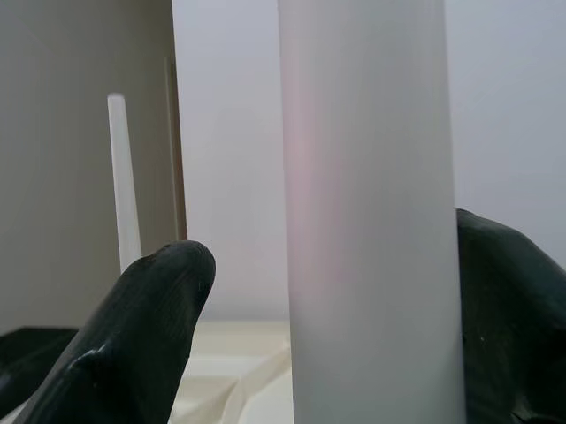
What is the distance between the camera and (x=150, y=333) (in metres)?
0.063

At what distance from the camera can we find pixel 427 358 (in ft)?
0.232

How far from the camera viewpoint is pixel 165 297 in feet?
0.224

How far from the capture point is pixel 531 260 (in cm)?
6.4

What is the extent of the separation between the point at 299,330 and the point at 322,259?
17 millimetres

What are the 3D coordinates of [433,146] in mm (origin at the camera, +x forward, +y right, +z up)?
(72, 30, 12)

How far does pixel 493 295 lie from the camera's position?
6.5 centimetres

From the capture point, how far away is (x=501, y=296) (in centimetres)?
6.4

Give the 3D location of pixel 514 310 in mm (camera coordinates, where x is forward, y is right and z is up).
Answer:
(61, 40, -18)

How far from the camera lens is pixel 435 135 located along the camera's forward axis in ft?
0.237

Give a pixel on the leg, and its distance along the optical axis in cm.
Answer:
[371, 177], 7.1 cm

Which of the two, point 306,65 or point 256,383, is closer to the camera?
point 306,65

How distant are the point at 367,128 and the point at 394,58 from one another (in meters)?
0.015

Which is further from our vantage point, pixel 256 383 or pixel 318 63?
pixel 256 383

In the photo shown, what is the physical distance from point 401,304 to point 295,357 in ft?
0.087

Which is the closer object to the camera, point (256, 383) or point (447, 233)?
point (447, 233)

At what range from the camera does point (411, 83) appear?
7.1 centimetres

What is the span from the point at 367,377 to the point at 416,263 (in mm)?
25
